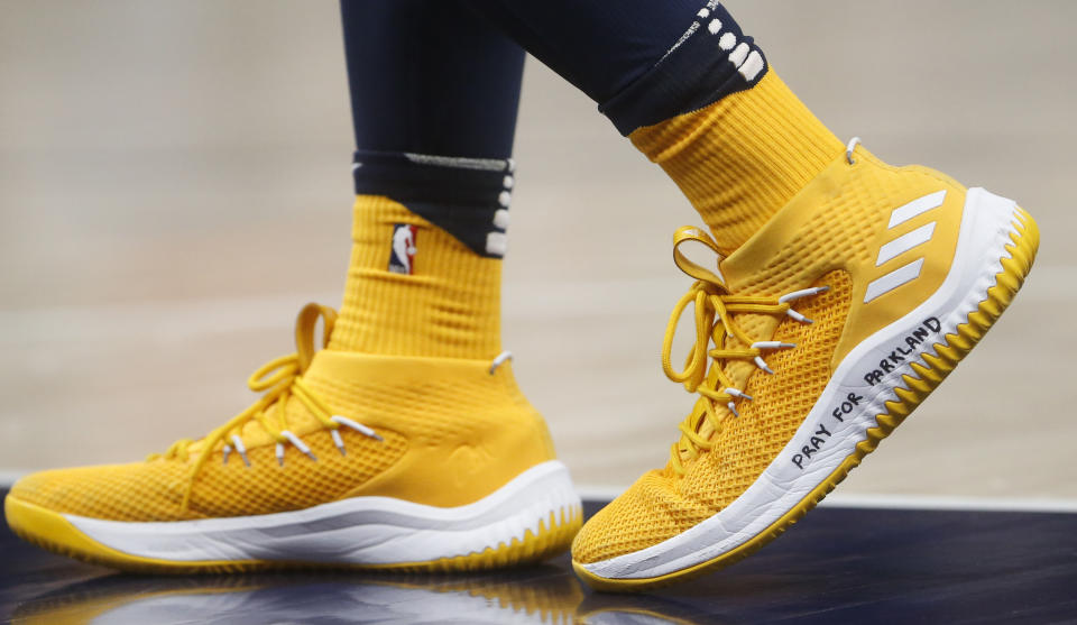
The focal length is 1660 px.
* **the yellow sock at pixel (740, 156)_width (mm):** 87
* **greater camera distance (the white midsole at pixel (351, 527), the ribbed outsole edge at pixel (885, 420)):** white midsole
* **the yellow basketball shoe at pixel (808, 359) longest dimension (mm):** 278
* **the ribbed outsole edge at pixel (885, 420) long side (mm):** 278
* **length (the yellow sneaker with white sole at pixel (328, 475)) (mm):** 329
